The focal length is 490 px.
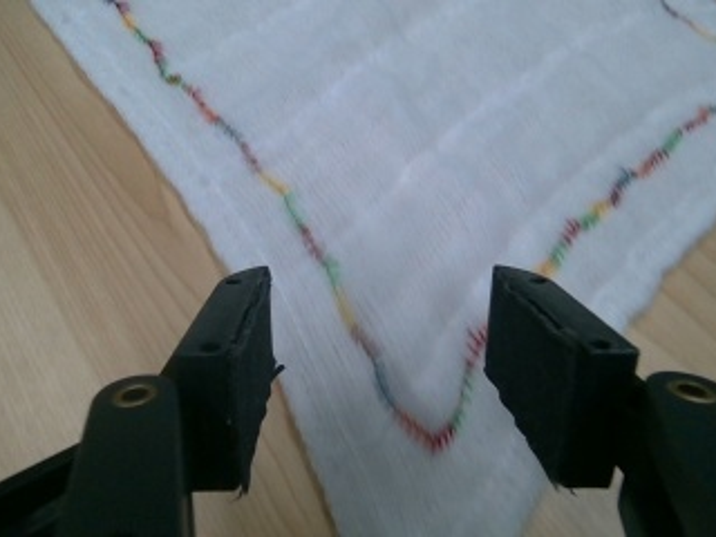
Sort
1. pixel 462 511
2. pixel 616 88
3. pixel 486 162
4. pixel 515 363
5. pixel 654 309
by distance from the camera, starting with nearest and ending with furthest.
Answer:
pixel 515 363 → pixel 462 511 → pixel 654 309 → pixel 486 162 → pixel 616 88

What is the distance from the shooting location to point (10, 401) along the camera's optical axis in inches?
4.80

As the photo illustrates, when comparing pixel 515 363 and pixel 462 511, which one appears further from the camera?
pixel 462 511

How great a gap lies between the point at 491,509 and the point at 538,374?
2.43 inches

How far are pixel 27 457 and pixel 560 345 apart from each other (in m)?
0.125

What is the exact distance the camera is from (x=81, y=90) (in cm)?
17.5

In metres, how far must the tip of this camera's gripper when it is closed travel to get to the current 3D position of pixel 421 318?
0.036

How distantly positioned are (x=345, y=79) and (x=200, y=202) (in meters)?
0.077

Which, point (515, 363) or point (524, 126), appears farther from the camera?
point (524, 126)

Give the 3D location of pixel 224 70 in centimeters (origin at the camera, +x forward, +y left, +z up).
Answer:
(18.7, 5.2, 7.7)

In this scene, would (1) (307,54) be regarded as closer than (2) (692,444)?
No

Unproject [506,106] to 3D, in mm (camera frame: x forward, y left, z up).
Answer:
(192, -58, 64)

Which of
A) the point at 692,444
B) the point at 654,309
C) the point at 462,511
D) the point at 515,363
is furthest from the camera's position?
the point at 654,309

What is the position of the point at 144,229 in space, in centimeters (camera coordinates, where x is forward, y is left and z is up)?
(15.0, 6.7, 1.2)

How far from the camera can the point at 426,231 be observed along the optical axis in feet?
0.522

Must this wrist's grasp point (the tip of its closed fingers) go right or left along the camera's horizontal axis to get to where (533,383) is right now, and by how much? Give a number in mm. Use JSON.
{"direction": "right", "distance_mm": 24}

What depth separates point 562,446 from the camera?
0.072m

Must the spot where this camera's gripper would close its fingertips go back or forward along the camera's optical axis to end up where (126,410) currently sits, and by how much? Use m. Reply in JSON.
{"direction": "back", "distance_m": 0.052}

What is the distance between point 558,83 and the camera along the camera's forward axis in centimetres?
20.3

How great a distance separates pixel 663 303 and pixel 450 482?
91 mm

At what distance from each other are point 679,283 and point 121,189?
0.607ft

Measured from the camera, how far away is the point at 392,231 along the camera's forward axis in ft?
0.517

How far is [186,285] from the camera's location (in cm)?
14.3

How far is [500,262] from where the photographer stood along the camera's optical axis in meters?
0.158

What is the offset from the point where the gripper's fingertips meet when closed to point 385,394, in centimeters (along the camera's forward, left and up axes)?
(2.1, -0.3, -2.6)

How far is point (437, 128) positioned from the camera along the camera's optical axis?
0.182 m
